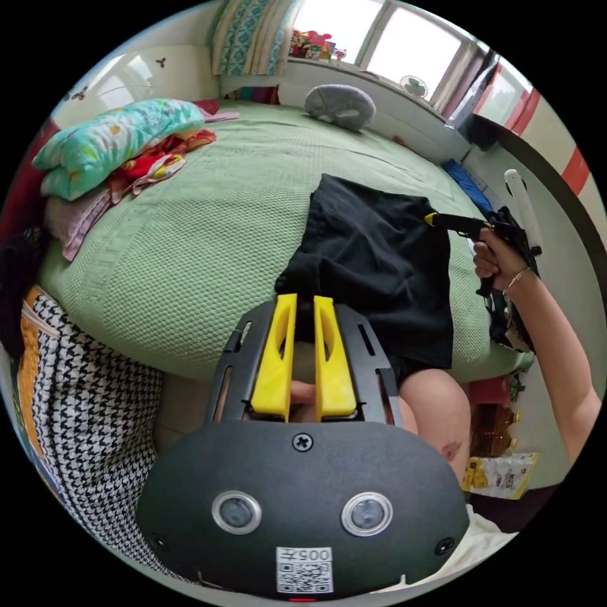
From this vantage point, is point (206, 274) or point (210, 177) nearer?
point (206, 274)

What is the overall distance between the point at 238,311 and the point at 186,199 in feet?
0.799

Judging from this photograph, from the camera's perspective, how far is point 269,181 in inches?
11.57

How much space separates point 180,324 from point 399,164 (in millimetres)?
1020

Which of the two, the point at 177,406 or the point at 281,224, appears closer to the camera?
the point at 281,224

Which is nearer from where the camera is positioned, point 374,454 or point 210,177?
point 374,454

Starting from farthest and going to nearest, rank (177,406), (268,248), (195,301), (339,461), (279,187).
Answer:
(177,406) > (279,187) > (268,248) > (195,301) > (339,461)

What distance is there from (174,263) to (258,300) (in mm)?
140

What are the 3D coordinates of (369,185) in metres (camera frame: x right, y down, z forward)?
(0.165, -0.315, 0.376)

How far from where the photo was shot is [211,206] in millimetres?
248

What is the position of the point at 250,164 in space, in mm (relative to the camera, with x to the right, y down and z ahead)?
(-126, -327, 315)

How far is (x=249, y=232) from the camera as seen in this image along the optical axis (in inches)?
9.79

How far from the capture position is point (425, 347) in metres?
0.236

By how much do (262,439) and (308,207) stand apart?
1.070 ft

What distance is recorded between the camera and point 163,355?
0.191m

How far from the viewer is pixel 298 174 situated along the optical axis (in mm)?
324

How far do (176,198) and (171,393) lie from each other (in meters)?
0.636

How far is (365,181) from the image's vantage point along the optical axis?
381 mm

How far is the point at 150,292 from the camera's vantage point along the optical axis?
7.42 inches

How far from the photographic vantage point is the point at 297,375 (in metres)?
0.225

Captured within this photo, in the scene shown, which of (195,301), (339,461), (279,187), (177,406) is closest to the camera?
(339,461)

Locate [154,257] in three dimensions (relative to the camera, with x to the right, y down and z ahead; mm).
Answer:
(-229, -77, 204)

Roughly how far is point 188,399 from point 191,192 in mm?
643
